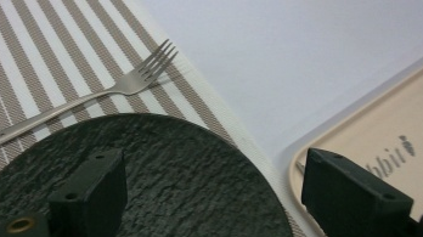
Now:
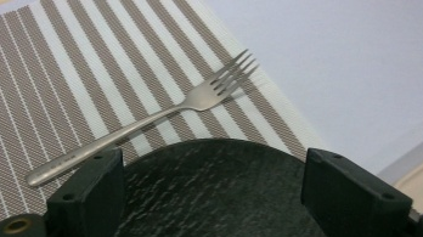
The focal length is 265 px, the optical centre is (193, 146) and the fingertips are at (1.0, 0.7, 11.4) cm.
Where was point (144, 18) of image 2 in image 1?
[82, 16]
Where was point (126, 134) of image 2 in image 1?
[55, 114]
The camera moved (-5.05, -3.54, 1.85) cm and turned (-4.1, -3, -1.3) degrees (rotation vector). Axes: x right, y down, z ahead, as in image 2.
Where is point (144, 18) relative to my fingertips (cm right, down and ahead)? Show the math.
Match in image 1: (82, 16)
Lens distortion: small
Without the rotation = (82, 16) rotated by (4.1, 3, 1.3) degrees = (97, -8)
Parallax in x = 97 − 144 = -47 px
Pixels from centre = 97 − 193 = -96 px
Depth = (focal length × move right − pixels from centre × move ahead) ÷ parallax = (265 × (-5.05) − (-96) × 1.85) ÷ (-47) = (-1338.25 − (-177.6)) ÷ (-47) = -1160.65 ÷ (-47) = 24.7 cm
Right of the camera = (x − centre x) × depth ÷ focal length = (144 − 193) × 24.7 ÷ 265 = -4.6 cm
Down from the camera = (y − centre y) × depth ÷ focal length = (18 − 146) × 24.7 ÷ 265 = -11.9 cm
Offset = (right, down, depth) − fingertips = (-4.6, -11.9, 24.7) − (1.0, 0.7, 11.4) = (-5.6, -12.6, 13.3) cm
Would closing now pinch that exact spot? no
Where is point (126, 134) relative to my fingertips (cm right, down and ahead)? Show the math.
Match in image 1: (55, 114)
Lens distortion: small
Without the rotation = (55, 114) rotated by (4.1, 3, 1.3) degrees = (72, 93)
Parallax in x = 72 − 126 = -54 px
Pixels from centre = 72 − 193 = -121 px
Depth = (focal length × move right − pixels from centre × move ahead) ÷ parallax = (265 × (-5.05) − (-121) × 1.85) ÷ (-54) = (-1338.25 − (-223.85)) ÷ (-54) = -1114.4 ÷ (-54) = 20.6 cm
Right of the camera = (x − centre x) × depth ÷ focal length = (126 − 193) × 20.6 ÷ 265 = -5.2 cm
Down from the camera = (y − centre y) × depth ÷ focal length = (134 − 146) × 20.6 ÷ 265 = -0.9 cm
Offset = (right, down, depth) − fingertips = (-5.2, -0.9, 20.6) − (1.0, 0.7, 11.4) = (-6.2, -1.6, 9.2) cm
Would closing now pinch that exact spot? no
